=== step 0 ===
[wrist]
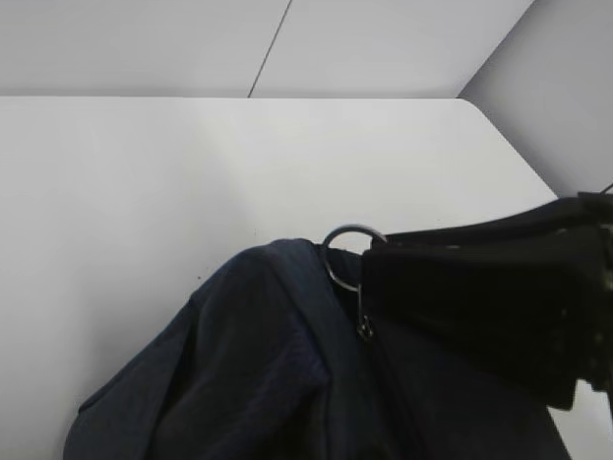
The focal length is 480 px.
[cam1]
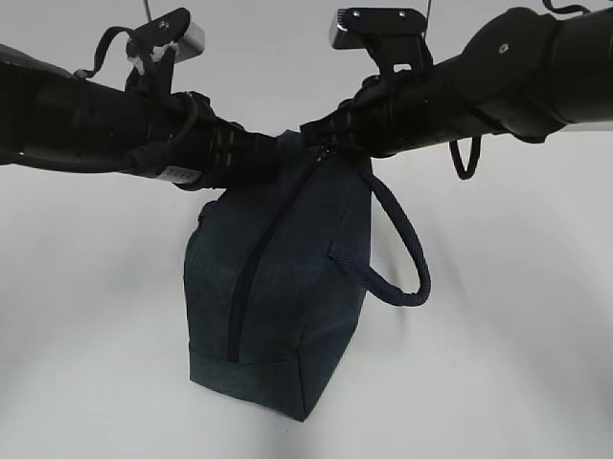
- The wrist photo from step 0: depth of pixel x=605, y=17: 577 mm
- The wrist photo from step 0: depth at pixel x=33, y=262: 313 mm
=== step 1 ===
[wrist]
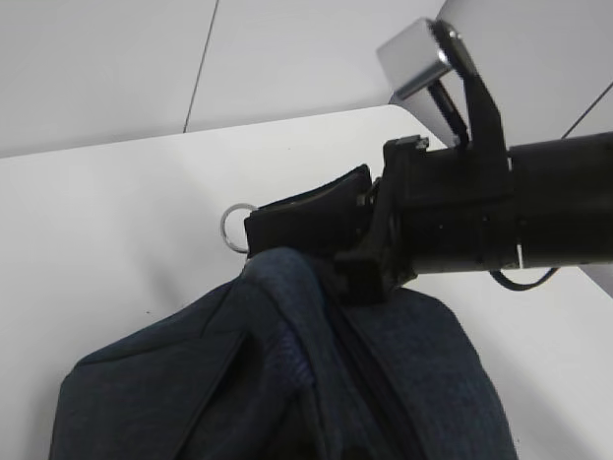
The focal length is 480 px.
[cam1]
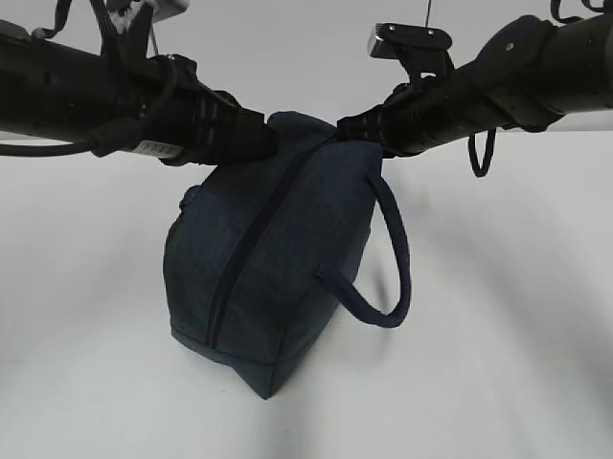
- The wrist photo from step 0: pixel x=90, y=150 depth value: 373 mm
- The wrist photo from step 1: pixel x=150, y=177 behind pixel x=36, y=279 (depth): 96 mm
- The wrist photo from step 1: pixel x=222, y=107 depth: 500 mm
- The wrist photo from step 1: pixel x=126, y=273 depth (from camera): 392 mm
